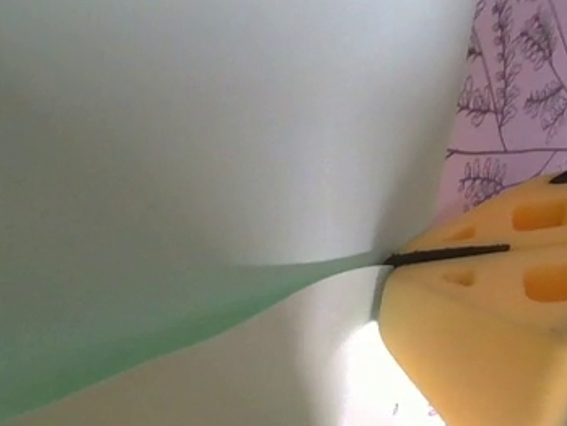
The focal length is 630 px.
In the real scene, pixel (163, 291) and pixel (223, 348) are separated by 1.5 centimetres, point to point.
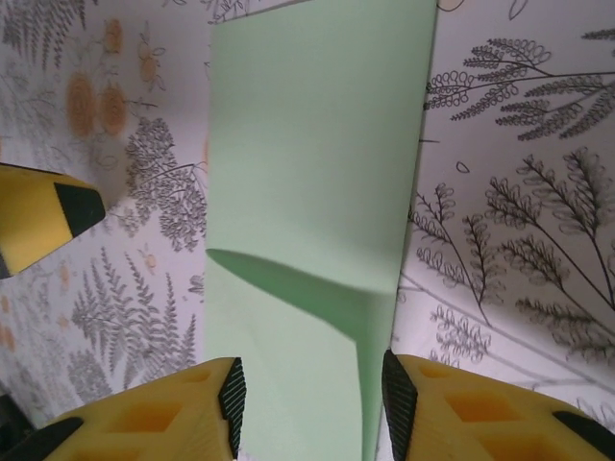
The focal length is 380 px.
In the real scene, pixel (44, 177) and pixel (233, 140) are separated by 10.3 centimetres, point to point.
